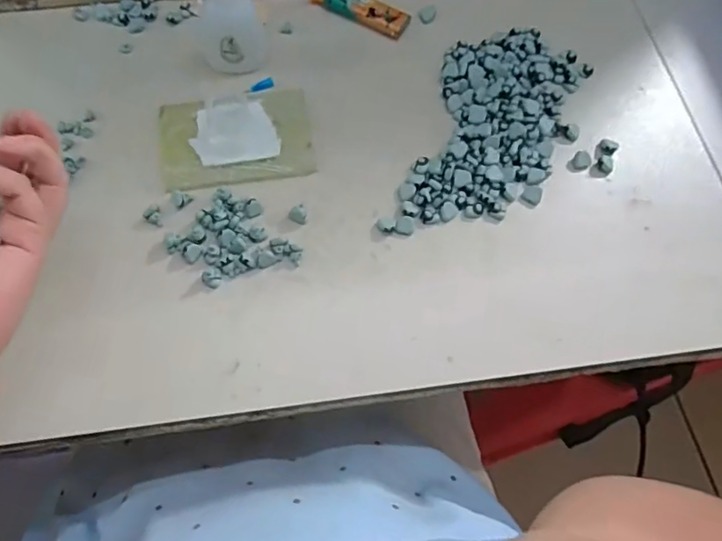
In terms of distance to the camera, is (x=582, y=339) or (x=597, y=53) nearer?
(x=582, y=339)

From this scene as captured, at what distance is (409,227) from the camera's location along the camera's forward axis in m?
0.372

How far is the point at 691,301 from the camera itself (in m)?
0.382

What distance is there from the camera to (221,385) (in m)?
0.326

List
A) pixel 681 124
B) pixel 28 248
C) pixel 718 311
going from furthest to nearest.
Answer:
1. pixel 681 124
2. pixel 718 311
3. pixel 28 248

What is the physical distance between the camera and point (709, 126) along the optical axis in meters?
0.436

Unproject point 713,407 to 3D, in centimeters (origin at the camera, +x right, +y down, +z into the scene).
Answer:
(69.7, 27.1, 120.8)

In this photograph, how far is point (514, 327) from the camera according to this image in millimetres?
363

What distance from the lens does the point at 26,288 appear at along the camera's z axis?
0.251 metres

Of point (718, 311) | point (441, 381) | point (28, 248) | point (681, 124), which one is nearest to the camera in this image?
point (28, 248)

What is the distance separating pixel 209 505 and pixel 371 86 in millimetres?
311

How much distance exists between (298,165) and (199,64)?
0.379 ft

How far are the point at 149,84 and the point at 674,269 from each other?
0.385 metres

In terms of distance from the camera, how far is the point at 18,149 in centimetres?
25.3

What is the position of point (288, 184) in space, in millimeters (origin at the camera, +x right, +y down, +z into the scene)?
(-51, -59, 375)

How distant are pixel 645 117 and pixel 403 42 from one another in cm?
18.8

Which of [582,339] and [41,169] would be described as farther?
[582,339]

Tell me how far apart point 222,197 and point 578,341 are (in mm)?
244

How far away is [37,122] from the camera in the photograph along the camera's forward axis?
26.8 centimetres

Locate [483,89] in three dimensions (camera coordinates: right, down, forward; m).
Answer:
(0.087, -0.132, 0.409)

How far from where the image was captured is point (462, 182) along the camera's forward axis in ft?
1.260

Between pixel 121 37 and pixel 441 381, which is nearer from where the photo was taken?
pixel 441 381

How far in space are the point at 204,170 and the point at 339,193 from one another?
0.312ft
